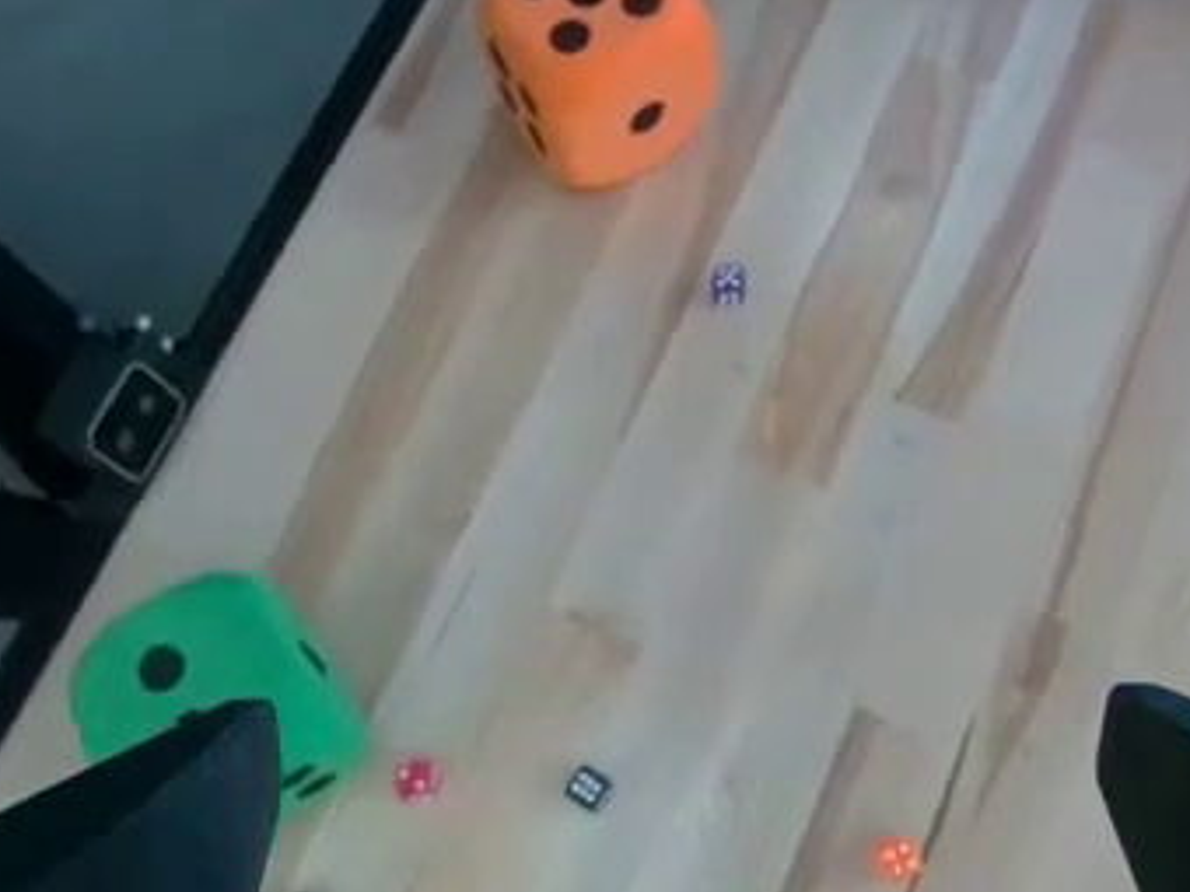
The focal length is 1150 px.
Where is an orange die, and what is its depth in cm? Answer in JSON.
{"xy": [596, 12], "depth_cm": 45.8}
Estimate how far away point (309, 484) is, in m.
0.499
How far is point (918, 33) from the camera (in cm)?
53.8
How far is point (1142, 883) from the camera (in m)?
0.103
